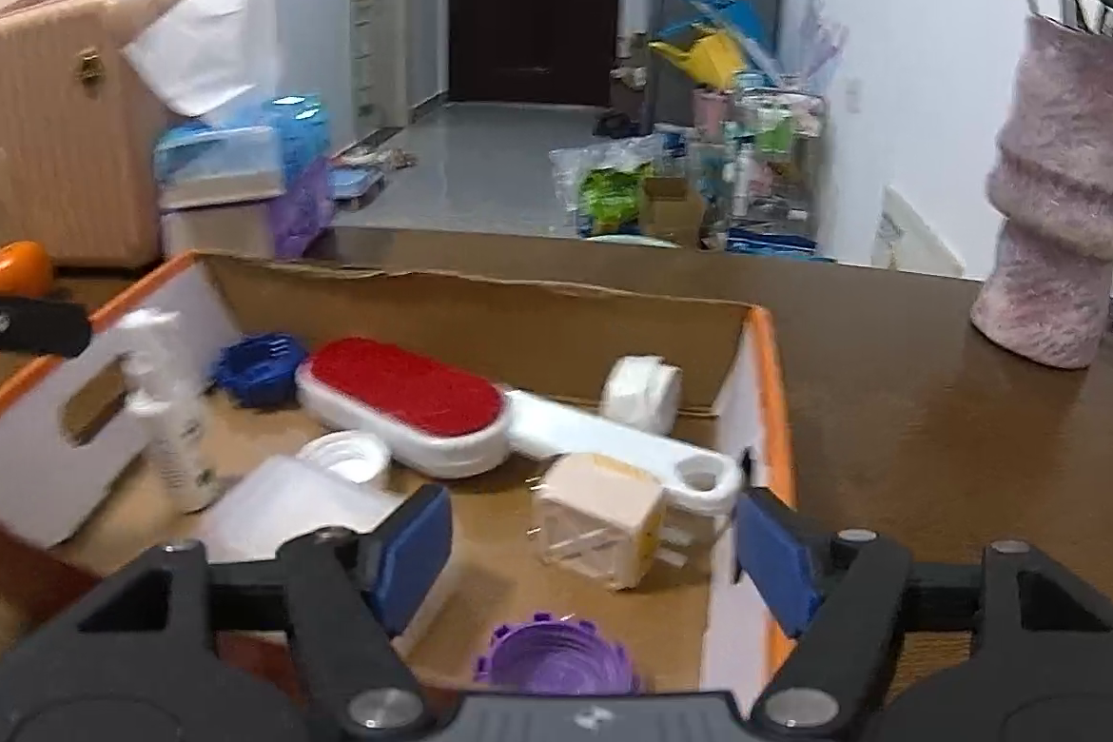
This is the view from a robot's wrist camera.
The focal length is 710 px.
Would `dist(the pink vase) < dist(the beige cube at [599, 518])` evaluate to true, with dist measured from the camera?

no

Is the pink vase most distant from the left or right edge of the photo?

left

After rotating the image 360 degrees, is the white jug on the left or right of the pink vase?

left

If the lens is focused on the pink vase, should I tell the photographer to turn the focus nearer or farther to sharpen the beige cube at [599, 518]?

nearer

If a horizontal line sweeps down the photo from its top edge, which would it touch first, the pink vase or the purple cap at [557, 656]?

the pink vase

